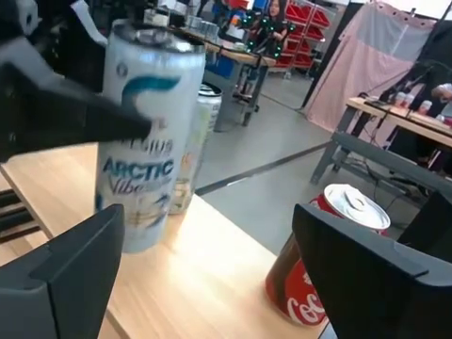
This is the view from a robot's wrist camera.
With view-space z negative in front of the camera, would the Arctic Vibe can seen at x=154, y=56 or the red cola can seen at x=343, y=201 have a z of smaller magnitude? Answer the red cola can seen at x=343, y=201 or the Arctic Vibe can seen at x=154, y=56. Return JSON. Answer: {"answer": "the Arctic Vibe can"}
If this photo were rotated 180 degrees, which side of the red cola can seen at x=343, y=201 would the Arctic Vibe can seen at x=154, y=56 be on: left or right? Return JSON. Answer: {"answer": "right"}
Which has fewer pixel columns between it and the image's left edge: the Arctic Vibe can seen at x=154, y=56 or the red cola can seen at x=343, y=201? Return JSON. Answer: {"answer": "the Arctic Vibe can"}
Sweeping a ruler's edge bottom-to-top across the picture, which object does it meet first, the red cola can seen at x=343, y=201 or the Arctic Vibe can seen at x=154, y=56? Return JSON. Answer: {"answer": "the red cola can"}
